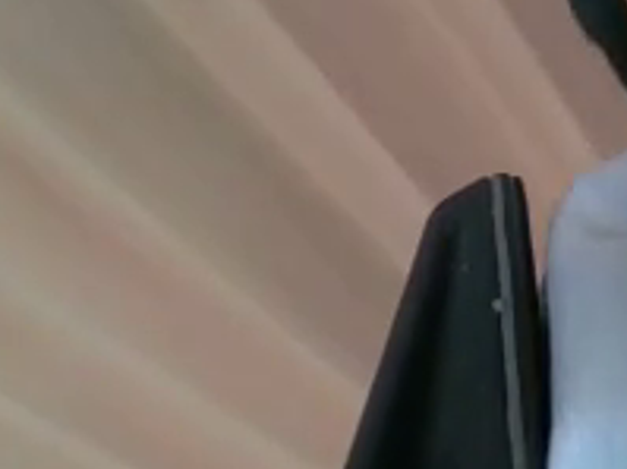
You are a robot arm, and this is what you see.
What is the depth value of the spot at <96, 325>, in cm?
115.1 cm
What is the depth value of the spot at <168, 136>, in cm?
97.9 cm
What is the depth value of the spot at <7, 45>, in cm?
91.4 cm
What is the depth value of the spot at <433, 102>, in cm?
95.0 cm
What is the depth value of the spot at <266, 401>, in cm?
124.0 cm
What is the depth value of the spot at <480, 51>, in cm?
91.4 cm
